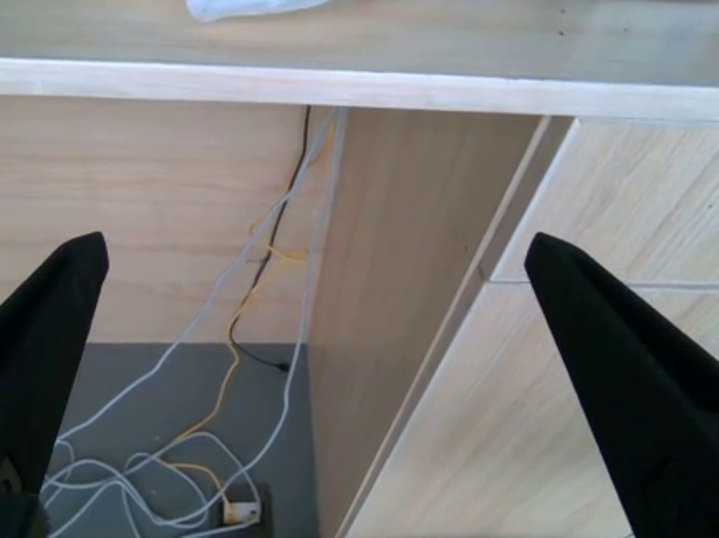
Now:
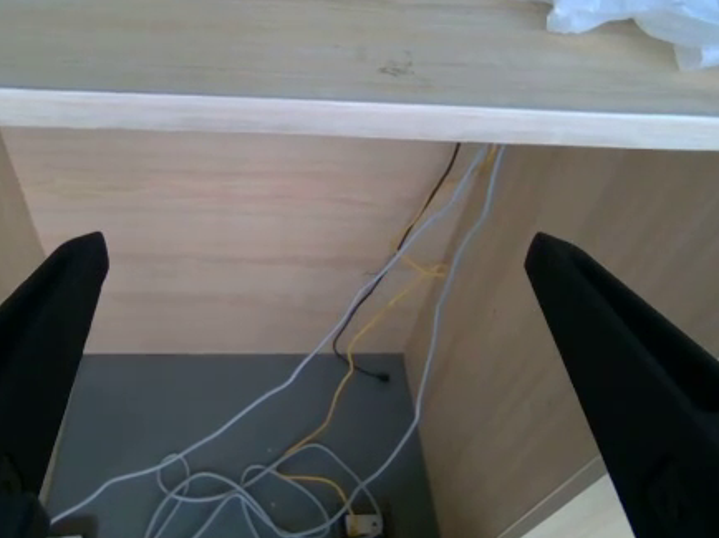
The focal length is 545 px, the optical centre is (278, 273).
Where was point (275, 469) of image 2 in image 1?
[160, 456]
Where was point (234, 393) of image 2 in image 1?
[130, 381]
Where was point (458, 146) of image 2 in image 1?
[307, 128]
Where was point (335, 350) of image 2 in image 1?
[229, 339]
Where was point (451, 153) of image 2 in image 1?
[302, 136]
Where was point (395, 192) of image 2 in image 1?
[258, 178]
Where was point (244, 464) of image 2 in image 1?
[130, 451]
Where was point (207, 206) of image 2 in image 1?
[74, 191]
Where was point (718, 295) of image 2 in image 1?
[438, 269]
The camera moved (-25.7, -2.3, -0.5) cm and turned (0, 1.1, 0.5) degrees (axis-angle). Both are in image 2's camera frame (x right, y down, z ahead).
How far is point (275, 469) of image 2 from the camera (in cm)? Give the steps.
Same point in image 1: (160, 456)
Lens distortion: small
Corrected for the turn = (160, 456) rotated by (0, -1.1, -0.5) degrees = (151, 458)
Disparity in x = 151 - 275 = -124 px
Pixels from centre = 151 - 278 = -127 px
Depth = (focal length × move right - pixels from centre × move ahead) / disparity = (545 × (-25.7) - (-127) × (-0.5)) / (-124) = (-14006.5 - 63.5) / (-124) = -14070 / (-124) = 113.5 cm
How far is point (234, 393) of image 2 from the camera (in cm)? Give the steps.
Same point in image 1: (130, 381)
Lens distortion: small
Corrected for the turn = (130, 381) rotated by (0, -1.1, -0.5) degrees = (120, 383)
Disparity in x = 120 - 234 = -114 px
Pixels from centre = 120 - 278 = -158 px
Depth = (focal length × move right - pixels from centre × move ahead) / disparity = (545 × (-25.7) - (-158) × (-0.5)) / (-114) = (-14006.5 - 79) / (-114) = -14085.5 / (-114) = 123.6 cm
